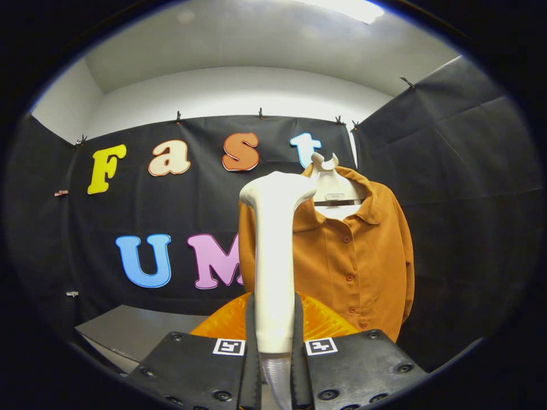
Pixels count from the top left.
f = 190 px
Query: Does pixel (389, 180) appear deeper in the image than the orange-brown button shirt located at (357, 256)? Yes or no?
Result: yes
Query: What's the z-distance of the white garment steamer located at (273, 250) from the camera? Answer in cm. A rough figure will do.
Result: Close to 13 centimeters.
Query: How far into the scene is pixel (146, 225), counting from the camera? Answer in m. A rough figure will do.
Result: It's about 0.75 meters away.
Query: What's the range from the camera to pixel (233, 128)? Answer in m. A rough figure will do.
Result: Approximately 1.00 meters.
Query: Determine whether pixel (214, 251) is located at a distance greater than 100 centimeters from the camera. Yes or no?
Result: no
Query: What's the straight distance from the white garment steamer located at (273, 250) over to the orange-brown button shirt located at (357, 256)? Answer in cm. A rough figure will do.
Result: I'd say 31 centimeters.
